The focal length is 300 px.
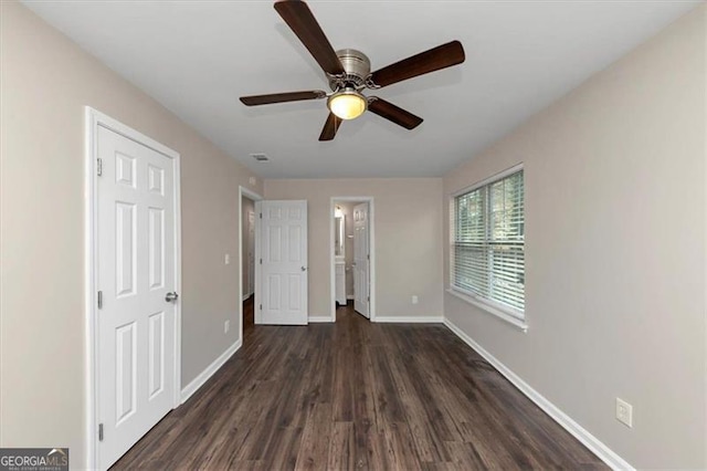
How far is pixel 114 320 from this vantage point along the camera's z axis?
69.8 inches

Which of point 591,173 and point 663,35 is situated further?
point 591,173

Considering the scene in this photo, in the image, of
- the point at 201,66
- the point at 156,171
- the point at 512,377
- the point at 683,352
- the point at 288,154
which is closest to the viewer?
the point at 683,352

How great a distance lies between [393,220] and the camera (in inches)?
191

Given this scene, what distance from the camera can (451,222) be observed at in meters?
4.48

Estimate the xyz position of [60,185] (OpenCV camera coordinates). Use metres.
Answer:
(-1.44, -0.25, 1.45)

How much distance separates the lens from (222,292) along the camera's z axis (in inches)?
127

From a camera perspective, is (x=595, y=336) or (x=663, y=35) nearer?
(x=663, y=35)

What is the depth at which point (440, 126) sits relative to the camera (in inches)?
104

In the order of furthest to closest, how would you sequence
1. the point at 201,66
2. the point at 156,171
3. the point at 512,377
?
the point at 512,377, the point at 156,171, the point at 201,66

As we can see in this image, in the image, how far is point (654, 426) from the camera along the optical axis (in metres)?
1.51

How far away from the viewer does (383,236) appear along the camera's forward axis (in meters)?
4.86

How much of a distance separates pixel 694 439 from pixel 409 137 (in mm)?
2665

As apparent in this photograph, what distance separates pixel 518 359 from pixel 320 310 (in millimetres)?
2997

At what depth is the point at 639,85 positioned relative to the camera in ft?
5.19

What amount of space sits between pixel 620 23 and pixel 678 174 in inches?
30.2

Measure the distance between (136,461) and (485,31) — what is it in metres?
3.11

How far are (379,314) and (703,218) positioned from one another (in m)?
3.96

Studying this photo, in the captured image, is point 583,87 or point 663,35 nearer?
point 663,35

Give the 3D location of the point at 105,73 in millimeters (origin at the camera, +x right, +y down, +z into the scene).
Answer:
(-1451, -947, 1727)

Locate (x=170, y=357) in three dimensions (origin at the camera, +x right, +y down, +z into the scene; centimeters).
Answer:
(-143, 96, 232)

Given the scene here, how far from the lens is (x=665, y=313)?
1.46 metres

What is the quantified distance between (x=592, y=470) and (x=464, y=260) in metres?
2.64
